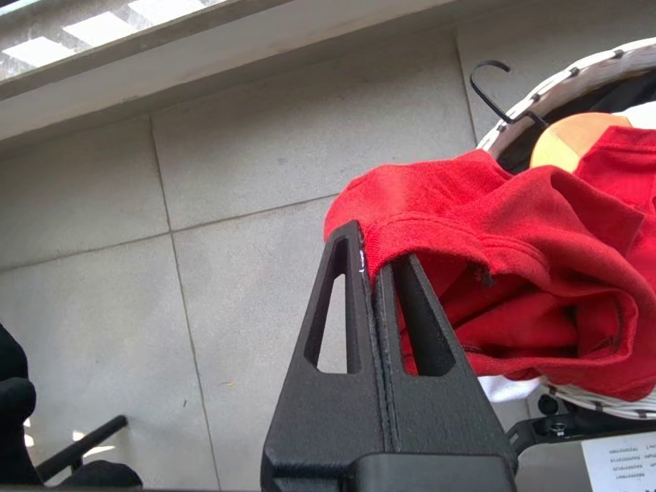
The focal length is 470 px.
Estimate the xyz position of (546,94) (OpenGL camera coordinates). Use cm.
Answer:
(21.6, 15.0, -46.4)

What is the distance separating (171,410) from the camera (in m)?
0.958

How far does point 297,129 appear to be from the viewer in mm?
875

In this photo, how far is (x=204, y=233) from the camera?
926mm

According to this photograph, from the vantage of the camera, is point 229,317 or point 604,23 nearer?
point 604,23

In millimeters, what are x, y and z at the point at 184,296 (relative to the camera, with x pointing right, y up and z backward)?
(-294, -103, -941)

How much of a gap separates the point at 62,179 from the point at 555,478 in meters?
1.045

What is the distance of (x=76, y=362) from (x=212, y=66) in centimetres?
70.4

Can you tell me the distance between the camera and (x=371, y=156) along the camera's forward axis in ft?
2.780

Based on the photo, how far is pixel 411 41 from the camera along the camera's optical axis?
82.3cm

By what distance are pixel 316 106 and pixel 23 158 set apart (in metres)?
0.669

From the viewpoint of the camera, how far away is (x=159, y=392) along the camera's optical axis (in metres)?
0.963

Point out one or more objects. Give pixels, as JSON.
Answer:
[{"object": "garment", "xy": [530, 264]}]

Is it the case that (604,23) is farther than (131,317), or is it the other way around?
(131,317)

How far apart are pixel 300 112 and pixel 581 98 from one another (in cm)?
50.6

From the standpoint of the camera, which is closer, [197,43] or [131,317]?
[197,43]

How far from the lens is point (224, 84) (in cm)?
87.2

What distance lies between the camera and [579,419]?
56.7cm
